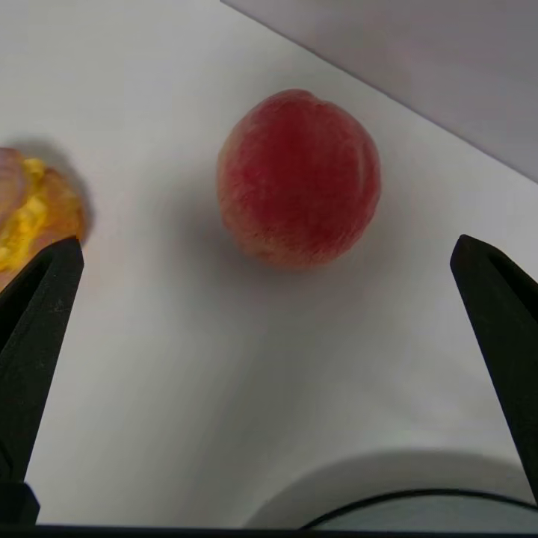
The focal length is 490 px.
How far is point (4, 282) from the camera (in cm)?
24.0
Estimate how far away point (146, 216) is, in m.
0.279
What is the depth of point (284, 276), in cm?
26.4
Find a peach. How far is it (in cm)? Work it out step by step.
Position in the image: (297, 163)
Opposite edges: (259, 258), (335, 105)
Size in pixels = √((335 - 259)² + (258 - 105)²) = 171 px
Actual size ≈ 7.0 cm
Depth = focal length × actual size / size in pixels = 490 × 7.0 / 171 = 20.1 cm
